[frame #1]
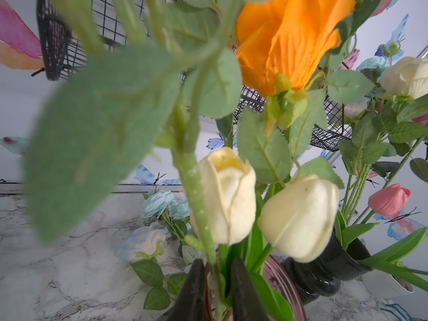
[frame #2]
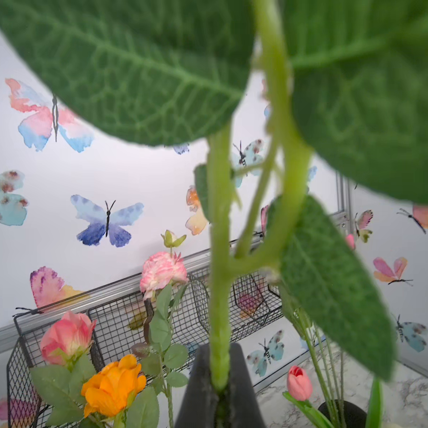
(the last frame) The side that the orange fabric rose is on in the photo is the left.
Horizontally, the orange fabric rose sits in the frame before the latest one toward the right.
